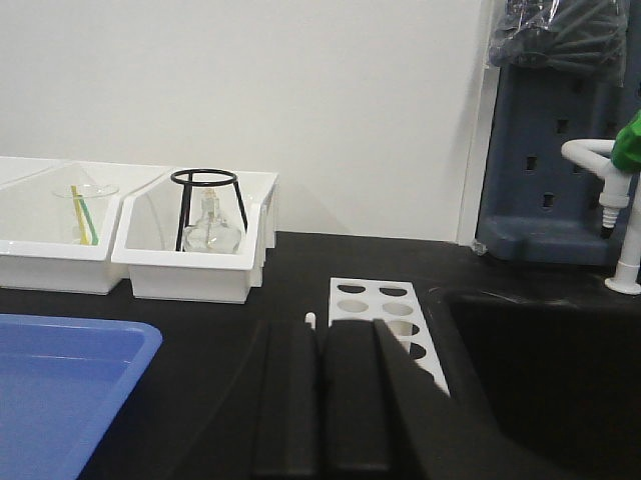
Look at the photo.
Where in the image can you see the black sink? <541, 371>
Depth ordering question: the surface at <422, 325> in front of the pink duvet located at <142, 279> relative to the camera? No pink duvet in this image.
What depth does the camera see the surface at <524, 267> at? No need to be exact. 71 centimetres.
